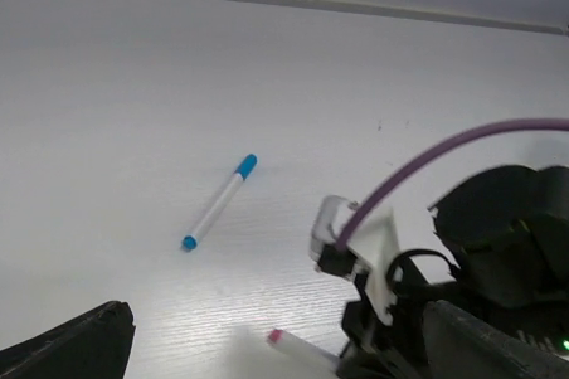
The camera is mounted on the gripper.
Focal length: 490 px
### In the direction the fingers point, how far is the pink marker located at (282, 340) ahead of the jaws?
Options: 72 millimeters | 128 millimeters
128 millimeters

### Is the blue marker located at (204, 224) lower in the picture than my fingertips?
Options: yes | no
no

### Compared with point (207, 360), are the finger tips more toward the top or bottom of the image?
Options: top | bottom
top

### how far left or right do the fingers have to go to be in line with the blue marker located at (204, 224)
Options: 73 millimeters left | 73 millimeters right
73 millimeters left

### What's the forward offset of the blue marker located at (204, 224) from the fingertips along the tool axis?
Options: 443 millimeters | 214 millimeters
214 millimeters

